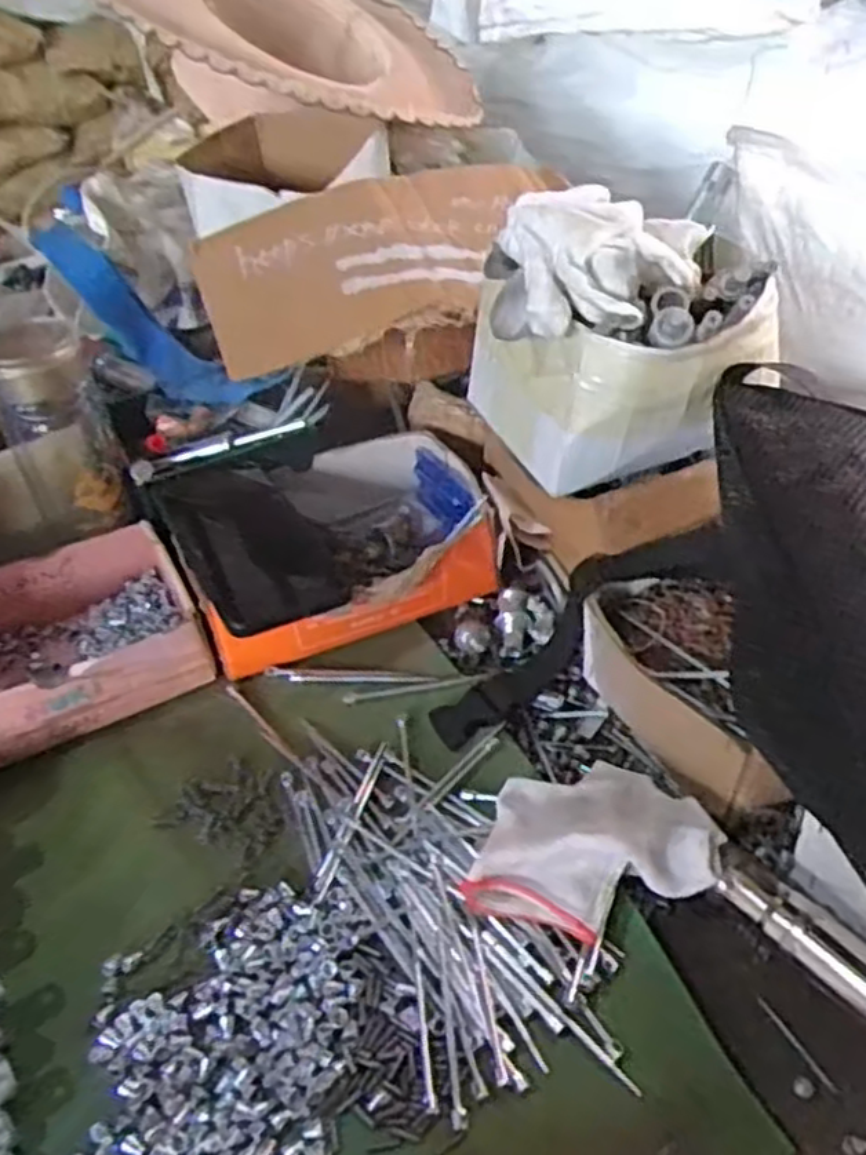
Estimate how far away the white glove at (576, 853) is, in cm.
43.0
